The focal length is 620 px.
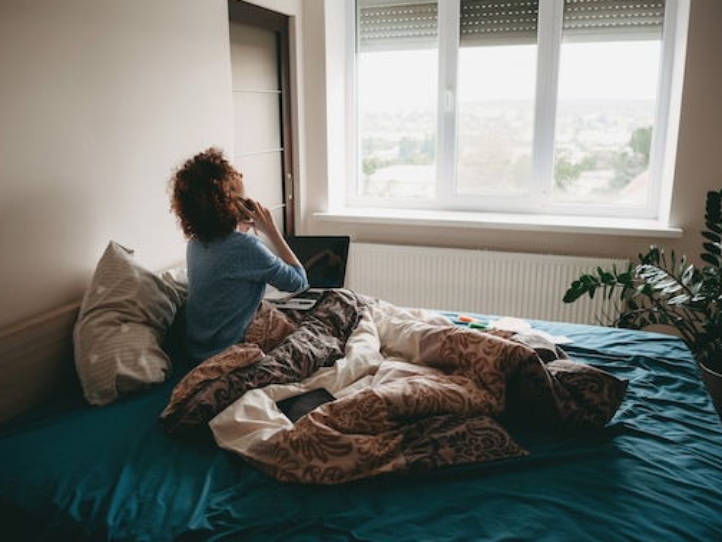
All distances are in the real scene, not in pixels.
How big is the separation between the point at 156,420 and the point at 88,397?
26 cm

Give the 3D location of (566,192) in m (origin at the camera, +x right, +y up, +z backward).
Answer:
(1.16, 0.44, -3.56)

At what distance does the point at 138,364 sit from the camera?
6.10ft

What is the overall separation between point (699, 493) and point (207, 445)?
117 centimetres

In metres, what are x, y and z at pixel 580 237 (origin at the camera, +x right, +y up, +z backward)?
(1.14, 0.18, -3.30)

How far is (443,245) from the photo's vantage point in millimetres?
3542

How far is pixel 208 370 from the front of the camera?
5.59ft

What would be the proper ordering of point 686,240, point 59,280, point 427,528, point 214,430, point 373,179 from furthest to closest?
point 373,179
point 686,240
point 59,280
point 214,430
point 427,528

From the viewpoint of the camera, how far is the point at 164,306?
206 centimetres

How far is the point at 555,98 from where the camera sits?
3.45 m

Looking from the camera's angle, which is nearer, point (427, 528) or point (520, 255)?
point (427, 528)

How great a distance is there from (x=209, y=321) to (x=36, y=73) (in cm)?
92

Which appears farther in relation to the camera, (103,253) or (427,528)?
(103,253)

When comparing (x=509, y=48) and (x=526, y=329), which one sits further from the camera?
(x=509, y=48)

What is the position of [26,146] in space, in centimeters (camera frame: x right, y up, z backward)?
(-100, 37, -183)

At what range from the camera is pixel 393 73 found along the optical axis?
372 centimetres

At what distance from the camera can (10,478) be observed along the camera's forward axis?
1.46 meters

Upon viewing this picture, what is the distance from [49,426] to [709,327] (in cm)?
250

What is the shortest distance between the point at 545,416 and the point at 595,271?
1739mm

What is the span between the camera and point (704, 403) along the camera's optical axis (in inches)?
72.9

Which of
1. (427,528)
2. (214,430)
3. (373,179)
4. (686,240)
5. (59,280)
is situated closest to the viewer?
(427,528)

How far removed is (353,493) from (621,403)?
78cm

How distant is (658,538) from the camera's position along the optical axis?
130 centimetres
